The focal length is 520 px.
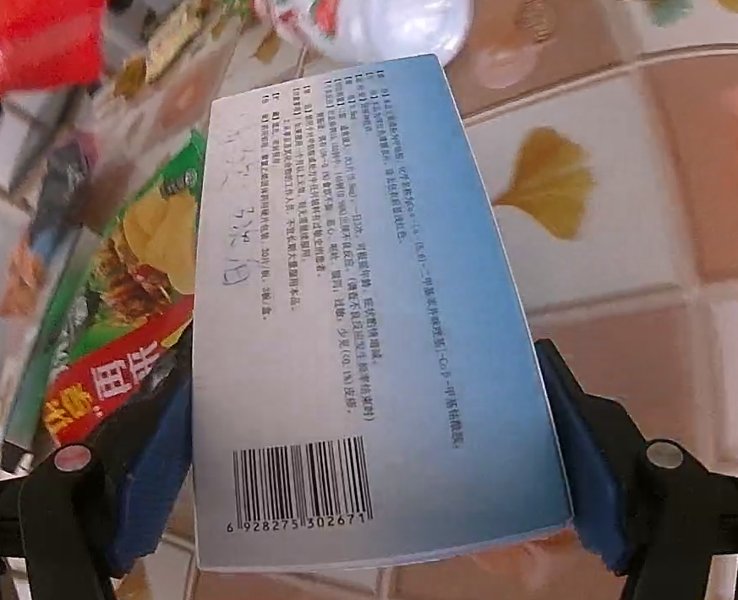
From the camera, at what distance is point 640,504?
0.07 meters

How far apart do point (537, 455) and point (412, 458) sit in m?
0.02

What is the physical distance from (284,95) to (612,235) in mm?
115

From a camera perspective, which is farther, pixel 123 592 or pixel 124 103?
pixel 124 103

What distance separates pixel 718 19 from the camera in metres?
0.16

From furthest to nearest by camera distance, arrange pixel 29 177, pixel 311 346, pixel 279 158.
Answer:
pixel 29 177 → pixel 279 158 → pixel 311 346

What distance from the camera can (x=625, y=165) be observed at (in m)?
0.17

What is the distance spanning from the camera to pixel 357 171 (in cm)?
12.3

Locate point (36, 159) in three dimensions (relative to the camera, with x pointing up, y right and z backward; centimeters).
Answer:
(34.3, -88.7, -114.3)

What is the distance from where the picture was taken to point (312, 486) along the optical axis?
0.09 metres

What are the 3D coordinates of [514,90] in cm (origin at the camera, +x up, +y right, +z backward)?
(9.1, 6.5, -20.9)

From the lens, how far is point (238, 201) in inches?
4.87

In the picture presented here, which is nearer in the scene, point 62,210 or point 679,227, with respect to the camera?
point 679,227

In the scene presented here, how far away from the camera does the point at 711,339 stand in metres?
0.13

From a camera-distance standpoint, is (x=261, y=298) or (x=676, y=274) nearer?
(x=261, y=298)

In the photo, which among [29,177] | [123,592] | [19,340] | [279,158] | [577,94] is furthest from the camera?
[29,177]

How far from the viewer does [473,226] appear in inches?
4.41

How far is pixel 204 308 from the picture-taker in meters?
0.11

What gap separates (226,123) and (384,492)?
10.6cm

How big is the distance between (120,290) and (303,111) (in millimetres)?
193

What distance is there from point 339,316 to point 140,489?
0.171 feet

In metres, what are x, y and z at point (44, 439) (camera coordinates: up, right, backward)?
(-0.105, -0.222, -0.301)

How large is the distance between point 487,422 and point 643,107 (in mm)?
145
